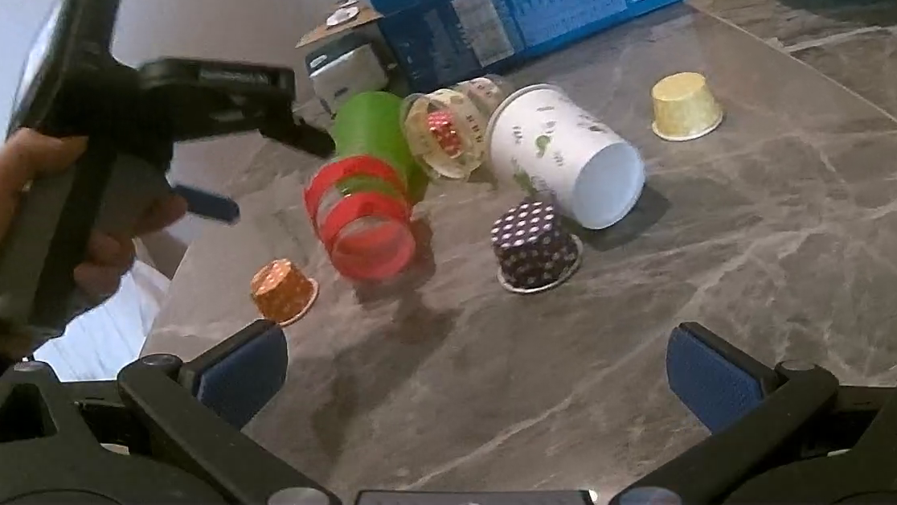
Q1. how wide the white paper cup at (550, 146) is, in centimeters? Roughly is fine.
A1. Approximately 5 centimeters.

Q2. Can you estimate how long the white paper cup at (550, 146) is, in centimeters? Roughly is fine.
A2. Looks like 10 centimeters.

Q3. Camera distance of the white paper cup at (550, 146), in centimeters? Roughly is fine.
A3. The camera is 33 centimeters from the white paper cup at (550, 146).

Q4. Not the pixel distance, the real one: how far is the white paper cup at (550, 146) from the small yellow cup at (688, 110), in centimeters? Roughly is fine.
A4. 10 centimeters

